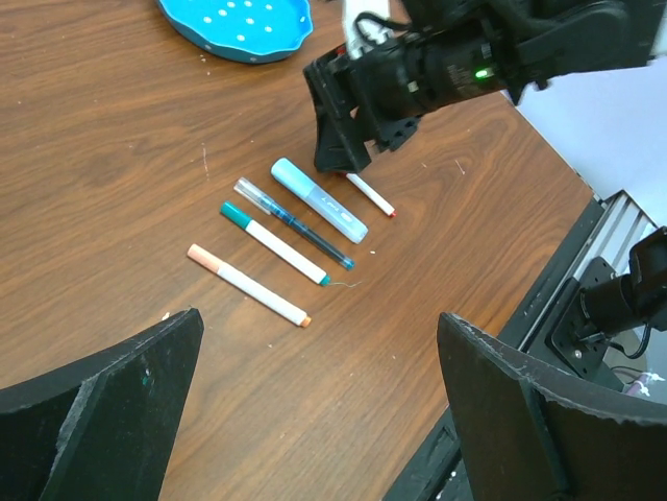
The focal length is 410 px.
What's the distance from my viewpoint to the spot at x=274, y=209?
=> 400 mm.
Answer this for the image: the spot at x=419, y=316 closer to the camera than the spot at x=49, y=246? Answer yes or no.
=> No.
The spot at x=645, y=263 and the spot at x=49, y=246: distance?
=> 568 mm.
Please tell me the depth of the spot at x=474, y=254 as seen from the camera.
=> 495 mm.
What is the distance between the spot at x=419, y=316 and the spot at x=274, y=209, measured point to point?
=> 185 mm.
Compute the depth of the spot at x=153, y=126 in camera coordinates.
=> 394 mm.
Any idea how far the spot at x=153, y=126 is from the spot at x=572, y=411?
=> 422 mm.
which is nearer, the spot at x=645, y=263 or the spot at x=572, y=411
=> The spot at x=572, y=411.
